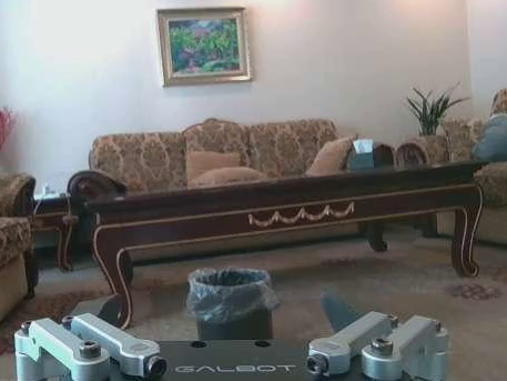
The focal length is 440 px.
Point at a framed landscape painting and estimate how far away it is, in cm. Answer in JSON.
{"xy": [202, 40], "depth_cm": 382.4}
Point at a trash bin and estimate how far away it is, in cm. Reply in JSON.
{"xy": [232, 302], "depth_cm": 115.3}
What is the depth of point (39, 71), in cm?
364.7
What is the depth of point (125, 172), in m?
3.44
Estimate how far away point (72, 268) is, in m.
3.02
